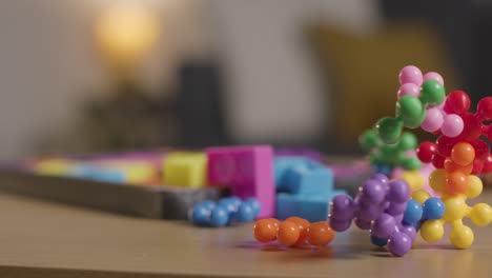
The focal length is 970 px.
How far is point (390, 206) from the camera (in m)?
0.49
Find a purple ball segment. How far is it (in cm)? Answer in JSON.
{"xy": [376, 213], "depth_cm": 47.9}
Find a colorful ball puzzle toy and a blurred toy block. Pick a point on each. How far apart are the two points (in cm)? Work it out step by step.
Colorful ball puzzle toy: pixel (293, 232), depth ≈ 50.6 cm
Blurred toy block: pixel (117, 172), depth ≈ 74.3 cm
Offset in the image plane ≈ 12.6 cm
Depth offset = 74.3 - 50.6 = 23.7 cm
Distance = √(offset in the image plane² + depth offset²) = √(12.6² + 23.7²) = 26.8 cm
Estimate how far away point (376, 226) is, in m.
0.48
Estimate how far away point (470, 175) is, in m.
0.51
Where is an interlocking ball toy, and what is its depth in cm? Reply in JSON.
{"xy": [406, 116], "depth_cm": 47.0}
